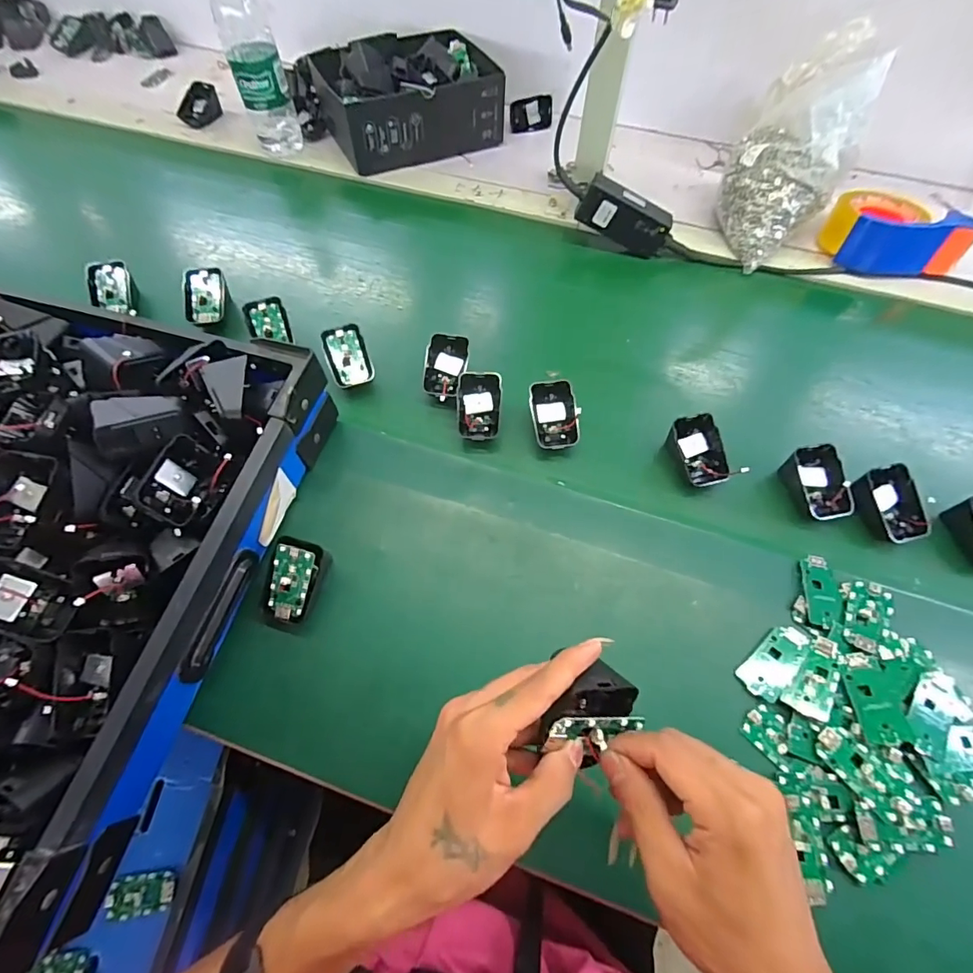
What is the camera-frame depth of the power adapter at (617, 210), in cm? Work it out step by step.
Edge pixels: (584, 194), (665, 243)
Real span across the view ≈ 11.9 cm
Span in the image = sqrt((665 - 584)^2 + (243 - 194)^2) = 95 px
Focal length ≈ 480 px
Distance from the camera = focal length * real span / span in the image = 480 * 11.9 / 95 = 60.1 cm
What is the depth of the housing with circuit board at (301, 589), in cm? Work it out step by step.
Edge pixels: (307, 541), (274, 627)
Real span across the view ≈ 7.6 cm
Span in the image = sqrt((307 - 274)^2 + (627 - 541)^2) = 92 px
Distance from the camera = focal length * real span / span in the image = 480 * 7.6 / 92 = 39.7 cm
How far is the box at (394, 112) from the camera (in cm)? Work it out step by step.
Edge pixels: (323, 117), (505, 75)
Real span across the view ≈ 28.0 cm
Span in the image = sqrt((505 - 323)^2 + (117 - 75)^2) = 187 px
Distance from the camera = focal length * real span / span in the image = 480 * 28.0 / 187 = 71.9 cm
